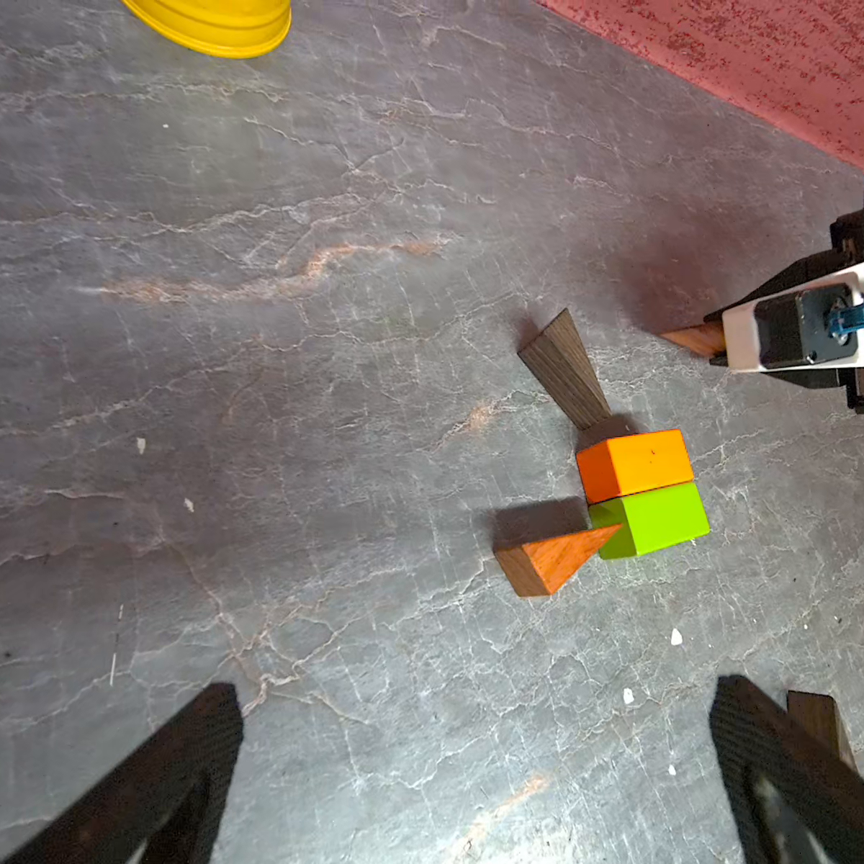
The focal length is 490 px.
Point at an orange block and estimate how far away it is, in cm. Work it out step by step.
Pixel: (633, 463)
Edges: (581, 476), (687, 451)
Size in pixels = sqrt((687 - 581)**2 + (476 - 451)**2) = 109 px
Actual size ~ 6.6 cm
Distance = focal length * actual size / size in pixels = 490 * 6.6 / 109 = 29.7 cm
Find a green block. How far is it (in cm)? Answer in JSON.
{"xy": [662, 517], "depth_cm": 26.9}
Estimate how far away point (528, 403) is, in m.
0.287
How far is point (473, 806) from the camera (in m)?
0.212
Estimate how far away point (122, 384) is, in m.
0.197
